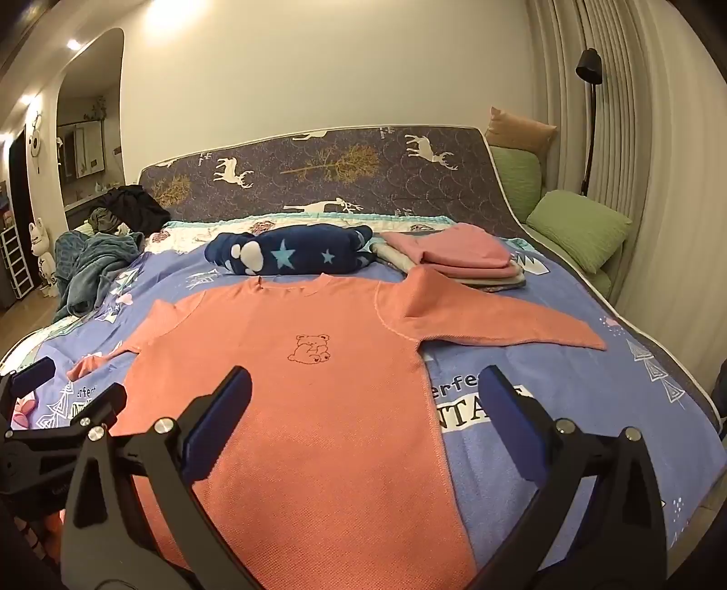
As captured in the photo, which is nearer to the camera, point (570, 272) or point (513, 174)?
point (570, 272)

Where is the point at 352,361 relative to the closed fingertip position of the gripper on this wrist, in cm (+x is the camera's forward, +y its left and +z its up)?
(18.0, 1.5, -4.5)

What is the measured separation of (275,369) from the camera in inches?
11.70

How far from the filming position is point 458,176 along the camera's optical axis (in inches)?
45.80

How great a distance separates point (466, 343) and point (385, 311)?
0.125m

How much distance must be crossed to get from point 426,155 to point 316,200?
56.2 centimetres

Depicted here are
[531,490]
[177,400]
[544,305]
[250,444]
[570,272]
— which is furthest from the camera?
[570,272]

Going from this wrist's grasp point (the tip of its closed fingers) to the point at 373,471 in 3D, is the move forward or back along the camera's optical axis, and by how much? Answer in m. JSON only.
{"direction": "forward", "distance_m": 0.062}

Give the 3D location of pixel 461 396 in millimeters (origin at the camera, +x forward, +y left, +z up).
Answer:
(257, -98, -110)

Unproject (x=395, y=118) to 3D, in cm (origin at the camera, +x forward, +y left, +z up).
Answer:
(126.0, -16.4, 88.5)

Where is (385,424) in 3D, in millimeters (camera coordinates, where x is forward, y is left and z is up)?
(234, -20, -124)

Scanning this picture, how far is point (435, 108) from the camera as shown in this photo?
4.062 ft

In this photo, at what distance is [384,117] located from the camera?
1.258 meters

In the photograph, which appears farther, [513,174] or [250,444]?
[513,174]

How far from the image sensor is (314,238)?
504 mm

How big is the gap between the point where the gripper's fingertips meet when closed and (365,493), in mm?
129

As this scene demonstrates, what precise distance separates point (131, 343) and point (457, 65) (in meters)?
1.787

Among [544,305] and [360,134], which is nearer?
[544,305]

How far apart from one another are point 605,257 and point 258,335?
3.681 feet

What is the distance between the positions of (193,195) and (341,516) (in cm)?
144.3

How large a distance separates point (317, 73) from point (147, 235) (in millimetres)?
1166

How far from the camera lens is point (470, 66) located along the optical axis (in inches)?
44.27

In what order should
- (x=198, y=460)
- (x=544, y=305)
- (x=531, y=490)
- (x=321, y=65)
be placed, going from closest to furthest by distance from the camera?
(x=198, y=460), (x=531, y=490), (x=544, y=305), (x=321, y=65)

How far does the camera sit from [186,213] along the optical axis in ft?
3.609

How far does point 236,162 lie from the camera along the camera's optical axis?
1.191 m

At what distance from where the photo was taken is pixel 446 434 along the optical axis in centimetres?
22.1

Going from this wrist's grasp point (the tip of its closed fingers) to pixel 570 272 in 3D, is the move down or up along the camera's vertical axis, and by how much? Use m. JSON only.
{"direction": "up", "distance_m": 0.086}
